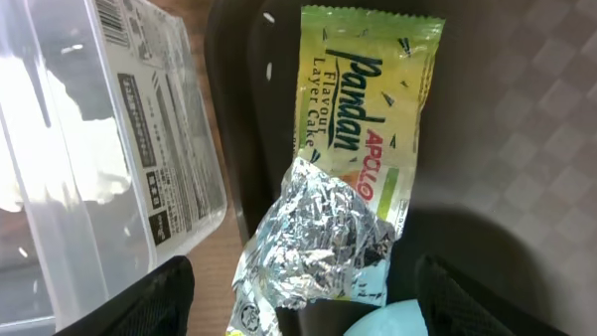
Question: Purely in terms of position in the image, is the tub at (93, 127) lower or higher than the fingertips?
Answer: Higher

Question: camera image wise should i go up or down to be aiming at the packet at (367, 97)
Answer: Up

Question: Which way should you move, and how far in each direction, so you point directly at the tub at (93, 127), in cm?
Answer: Left: 5.5 cm, up: 4.2 cm

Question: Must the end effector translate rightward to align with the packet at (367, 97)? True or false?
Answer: True

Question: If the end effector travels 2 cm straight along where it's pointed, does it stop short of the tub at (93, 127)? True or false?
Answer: False

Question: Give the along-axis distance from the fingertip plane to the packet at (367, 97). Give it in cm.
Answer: ~6.1 cm

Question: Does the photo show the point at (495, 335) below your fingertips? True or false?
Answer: True

